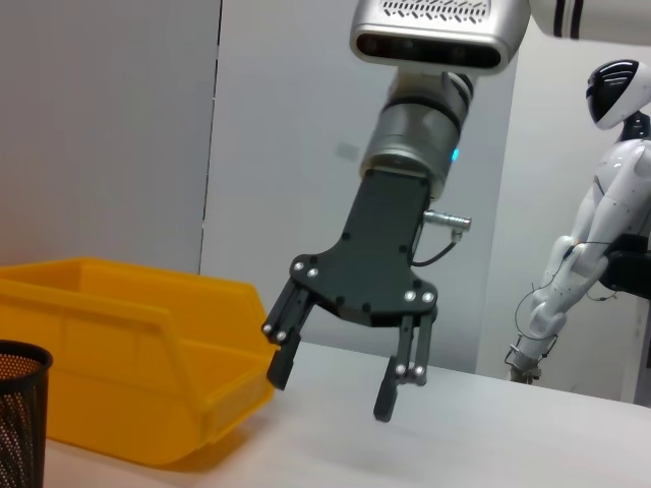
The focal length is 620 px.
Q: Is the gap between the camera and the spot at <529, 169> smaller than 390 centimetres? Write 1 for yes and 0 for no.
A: 1
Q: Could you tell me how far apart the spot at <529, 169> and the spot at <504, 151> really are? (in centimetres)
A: 166.0 centimetres
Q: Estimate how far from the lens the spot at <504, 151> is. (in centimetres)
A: 77.5 centimetres
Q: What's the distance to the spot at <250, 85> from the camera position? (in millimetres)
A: 857 millimetres
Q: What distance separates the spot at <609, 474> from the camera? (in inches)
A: 20.3 inches
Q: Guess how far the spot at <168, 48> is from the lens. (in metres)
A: 0.750 metres
